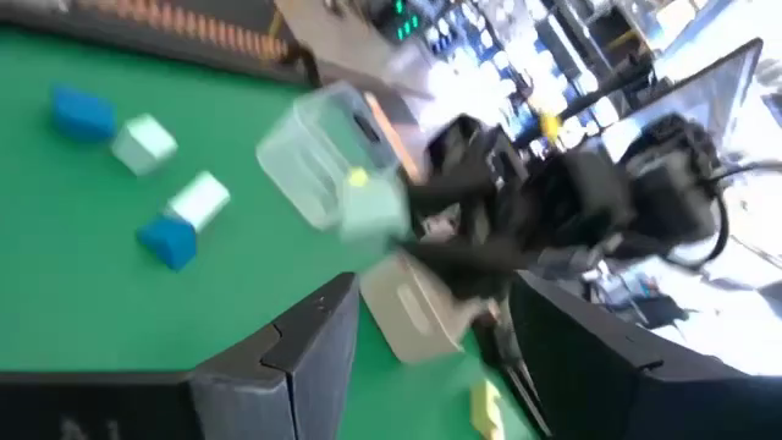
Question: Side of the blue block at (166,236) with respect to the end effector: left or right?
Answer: left

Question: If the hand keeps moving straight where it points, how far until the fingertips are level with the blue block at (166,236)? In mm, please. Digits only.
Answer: 192

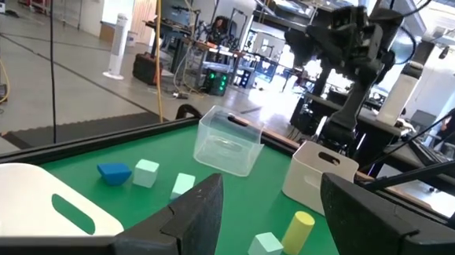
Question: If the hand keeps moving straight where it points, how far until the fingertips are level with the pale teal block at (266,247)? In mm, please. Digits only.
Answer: 162

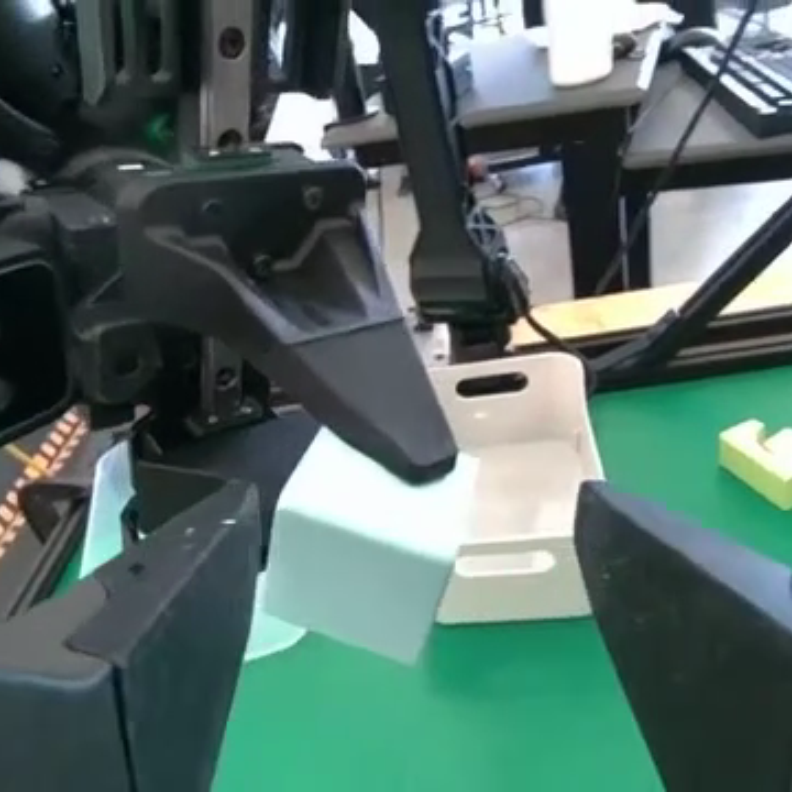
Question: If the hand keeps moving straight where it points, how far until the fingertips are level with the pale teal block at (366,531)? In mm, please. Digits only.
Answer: 12

